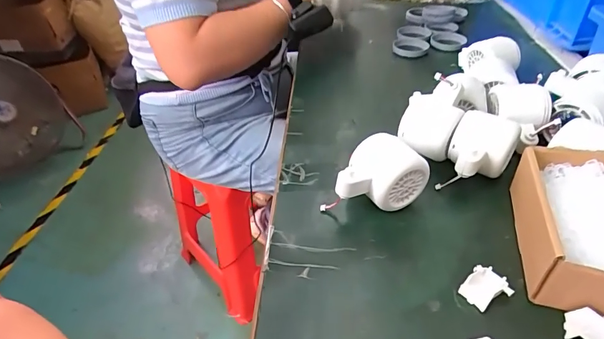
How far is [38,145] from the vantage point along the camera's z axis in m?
1.503

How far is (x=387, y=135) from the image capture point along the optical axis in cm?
35.4

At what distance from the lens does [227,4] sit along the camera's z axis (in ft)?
2.008

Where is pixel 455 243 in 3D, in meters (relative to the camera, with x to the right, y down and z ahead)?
(0.135, 0.065, 0.337)

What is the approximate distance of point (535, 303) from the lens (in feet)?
0.924

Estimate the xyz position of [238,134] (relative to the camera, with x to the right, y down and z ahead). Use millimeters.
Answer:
(-119, -66, 714)

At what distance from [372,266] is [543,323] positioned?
125mm

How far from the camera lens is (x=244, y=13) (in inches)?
21.72

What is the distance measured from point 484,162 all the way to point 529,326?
0.153m

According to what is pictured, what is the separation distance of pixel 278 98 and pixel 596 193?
1.888ft

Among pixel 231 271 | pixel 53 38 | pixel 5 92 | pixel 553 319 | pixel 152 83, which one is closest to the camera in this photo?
pixel 553 319

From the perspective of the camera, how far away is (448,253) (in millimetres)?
326

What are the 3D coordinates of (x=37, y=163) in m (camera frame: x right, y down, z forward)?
(-1.037, -0.023, 1.498)

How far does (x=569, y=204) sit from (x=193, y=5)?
47.6cm

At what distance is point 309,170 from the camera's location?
16.07 inches

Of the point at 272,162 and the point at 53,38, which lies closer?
the point at 272,162

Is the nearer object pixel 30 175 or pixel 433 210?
pixel 433 210

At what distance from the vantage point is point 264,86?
732mm

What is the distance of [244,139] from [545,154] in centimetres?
48.9

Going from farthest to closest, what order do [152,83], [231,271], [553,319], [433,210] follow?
[231,271] → [152,83] → [433,210] → [553,319]

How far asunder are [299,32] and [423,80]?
225 mm

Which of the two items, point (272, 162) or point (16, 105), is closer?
point (272, 162)

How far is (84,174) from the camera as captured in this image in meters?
1.546
